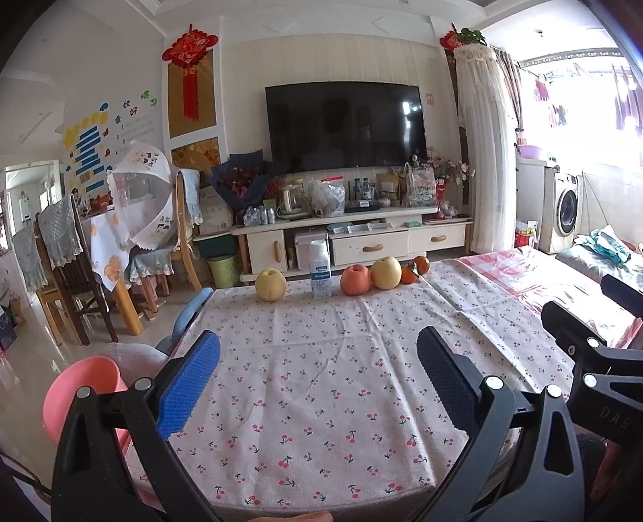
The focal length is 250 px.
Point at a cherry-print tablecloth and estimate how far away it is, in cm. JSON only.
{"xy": [322, 382], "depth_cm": 34.5}
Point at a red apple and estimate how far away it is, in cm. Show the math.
Position in the image: (355, 279)
Edges: (340, 282), (371, 278)
Span in pixels = sqrt((371 - 340)^2 + (282 - 278)^2) = 31 px
Real span ≈ 7.5 cm
Depth = focal length * real span / span in pixels = 250 * 7.5 / 31 = 60.5 cm
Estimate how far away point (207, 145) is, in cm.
159.1
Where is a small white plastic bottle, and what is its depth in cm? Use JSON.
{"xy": [320, 269], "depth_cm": 57.3}
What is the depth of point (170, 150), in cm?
155.9
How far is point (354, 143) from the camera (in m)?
1.670
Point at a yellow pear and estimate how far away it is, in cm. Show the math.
Position in the image: (270, 284)
Edges: (263, 270), (278, 299)
Span in pixels = sqrt((278 - 263)^2 + (299 - 270)^2) = 33 px
Real span ≈ 8.1 cm
Depth = focal length * real span / span in pixels = 250 * 8.1 / 33 = 61.4 cm
